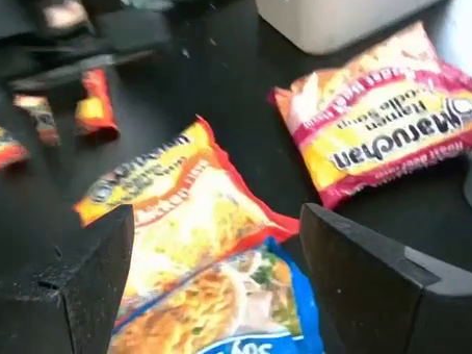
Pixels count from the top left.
### whats the distance to the blue-and-yellow packet at [227, 302] from the gripper fingers
Measure in millimeters.
86

